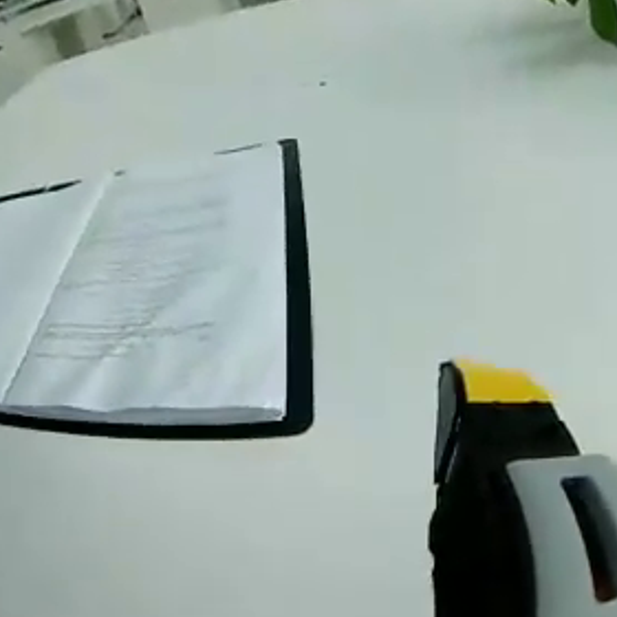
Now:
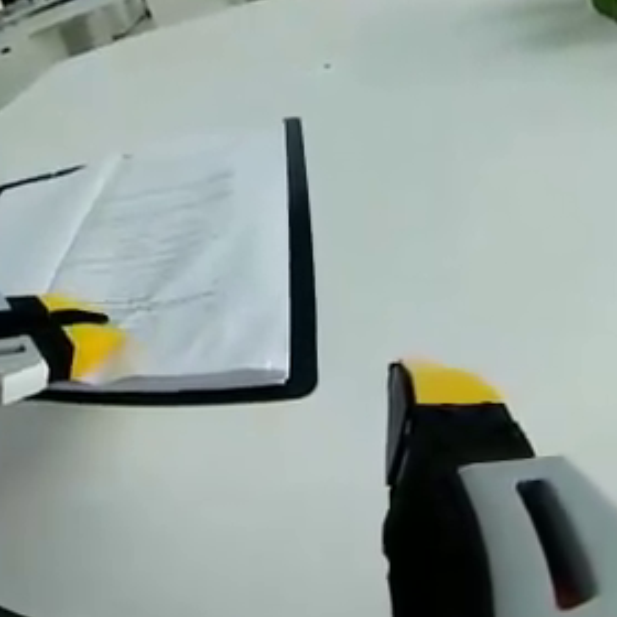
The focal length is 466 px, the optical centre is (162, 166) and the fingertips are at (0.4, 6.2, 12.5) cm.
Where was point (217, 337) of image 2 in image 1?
[214, 371]
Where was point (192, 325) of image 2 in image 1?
[189, 356]
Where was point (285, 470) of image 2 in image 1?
[283, 503]
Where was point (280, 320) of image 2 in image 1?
[277, 356]
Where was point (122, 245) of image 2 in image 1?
[116, 268]
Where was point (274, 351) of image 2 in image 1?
[271, 388]
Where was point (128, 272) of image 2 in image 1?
[123, 296]
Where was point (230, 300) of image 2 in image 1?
[226, 333]
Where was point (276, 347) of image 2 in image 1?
[273, 384]
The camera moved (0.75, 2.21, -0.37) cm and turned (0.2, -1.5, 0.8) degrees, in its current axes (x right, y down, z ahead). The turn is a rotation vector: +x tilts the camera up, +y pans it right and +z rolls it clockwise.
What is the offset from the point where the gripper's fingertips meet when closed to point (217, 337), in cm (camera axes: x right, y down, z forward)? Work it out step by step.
Same point in image 1: (214, 371)
Lens distortion: too large to triangulate
Depth by eye ≈ 24.7 cm
Right of the camera ≈ 3.1 cm
Down from the camera ≈ 9.6 cm
From the fingertips = (right, down, depth) − fingertips = (3.1, 9.6, 24.7) − (0.4, 6.2, 12.5) = (2.7, 3.4, 12.2) cm
Would the fingertips close on that exact spot? no
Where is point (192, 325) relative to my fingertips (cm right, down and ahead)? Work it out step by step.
Same point in image 1: (189, 356)
Lens distortion: too large to triangulate
Depth by eye ≈ 26.3 cm
Right of the camera ≈ 1.8 cm
Down from the camera ≈ 9.4 cm
From the fingertips = (right, down, depth) − fingertips = (1.8, 9.4, 26.3) − (0.4, 6.2, 12.5) = (1.4, 3.2, 13.8) cm
Would the fingertips close on that exact spot? no
